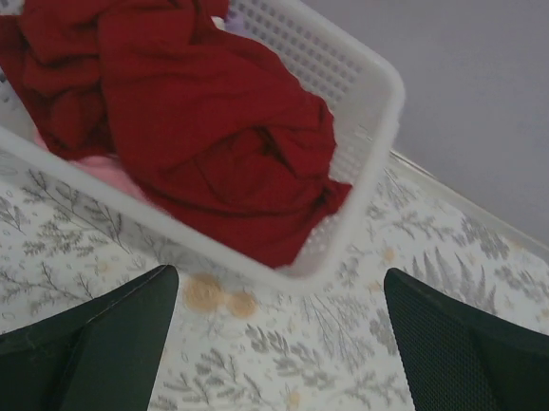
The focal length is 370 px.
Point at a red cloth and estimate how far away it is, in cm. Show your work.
Location: (203, 114)
Edges: (13, 16), (346, 194)
Size in the image = √((346 − 13)² + (194 − 16)²) = 378 px
Physical size ≈ 30.7 cm
Distance from the camera = focal length × physical size ÷ size in the image = 370 × 30.7 ÷ 378 = 30.1 cm
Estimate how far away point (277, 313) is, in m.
0.381
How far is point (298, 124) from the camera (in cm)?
34.5
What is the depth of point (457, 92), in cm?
38.7
